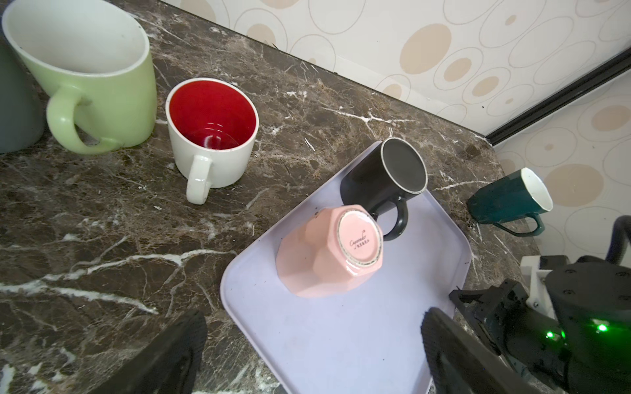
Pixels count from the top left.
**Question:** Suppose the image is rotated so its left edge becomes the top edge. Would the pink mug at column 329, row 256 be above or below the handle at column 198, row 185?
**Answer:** Below.

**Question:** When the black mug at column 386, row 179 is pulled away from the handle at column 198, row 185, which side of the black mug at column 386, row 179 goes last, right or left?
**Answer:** Left.

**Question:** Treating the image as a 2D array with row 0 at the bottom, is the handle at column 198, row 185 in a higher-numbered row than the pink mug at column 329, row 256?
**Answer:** Yes.

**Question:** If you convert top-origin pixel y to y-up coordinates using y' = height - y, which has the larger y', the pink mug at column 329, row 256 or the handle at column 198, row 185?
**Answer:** The handle.

